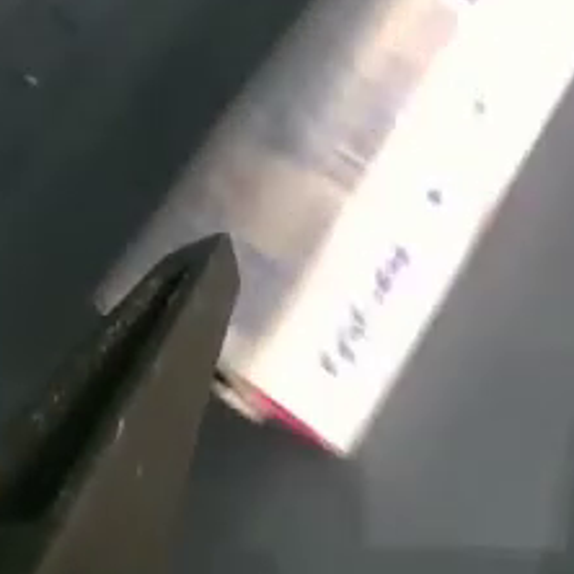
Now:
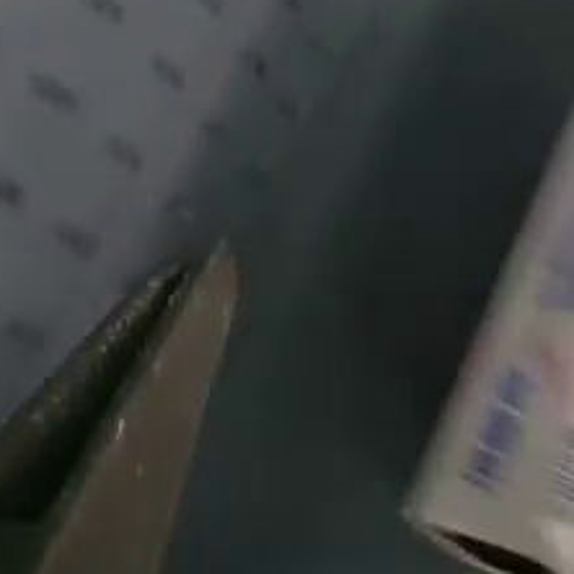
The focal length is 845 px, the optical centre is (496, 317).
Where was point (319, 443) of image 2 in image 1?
[85, 272]
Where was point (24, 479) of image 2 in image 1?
on the gripper
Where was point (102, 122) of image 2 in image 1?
out of view
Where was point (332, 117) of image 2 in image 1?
out of view
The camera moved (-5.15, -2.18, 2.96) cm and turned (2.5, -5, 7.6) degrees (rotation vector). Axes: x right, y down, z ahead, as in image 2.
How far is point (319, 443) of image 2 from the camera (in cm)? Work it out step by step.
In image 1: (85, 272)
Lens distortion: small
Without the rotation = (85, 272) rotated by (-2.5, 5, -7.6) degrees = (173, 358)
Shift in x = 173 - 319 = -146 px
Pixels from centre = 173 - 496 = -323 px
Depth = (focal length * move right - pixels from centre * move ahead) / shift = (845 * (-5.15) - (-323) * 2.96) / (-146) = (-4351.75 - (-956.08)) / (-146) = -3395.67 / (-146) = 23.3 cm
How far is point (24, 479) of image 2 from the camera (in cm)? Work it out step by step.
In image 1: it moves with the camera, so can't triangulate
Depth ≈ 8.1 cm
